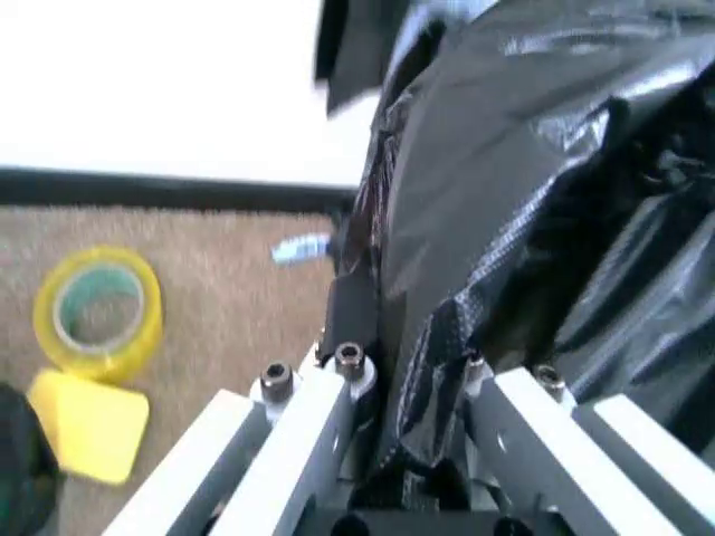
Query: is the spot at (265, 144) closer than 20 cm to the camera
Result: No
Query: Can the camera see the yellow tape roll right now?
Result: Yes
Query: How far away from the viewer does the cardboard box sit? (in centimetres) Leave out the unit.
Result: Can't see any cardboard box
